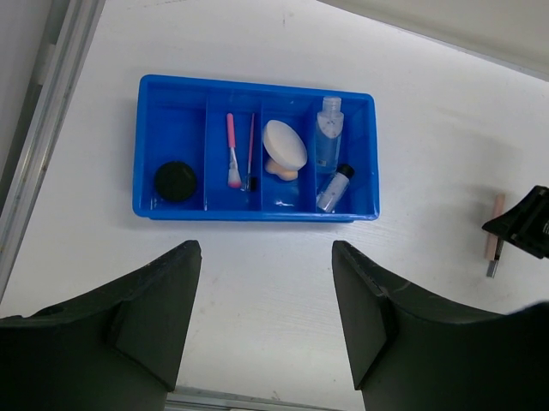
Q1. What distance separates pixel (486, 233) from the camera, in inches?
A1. About 24.6 inches.

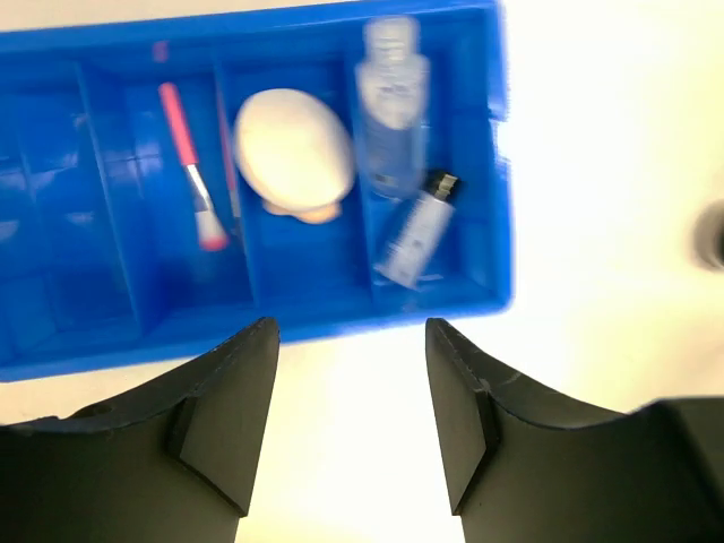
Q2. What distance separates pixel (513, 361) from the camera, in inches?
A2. About 15.8 inches.

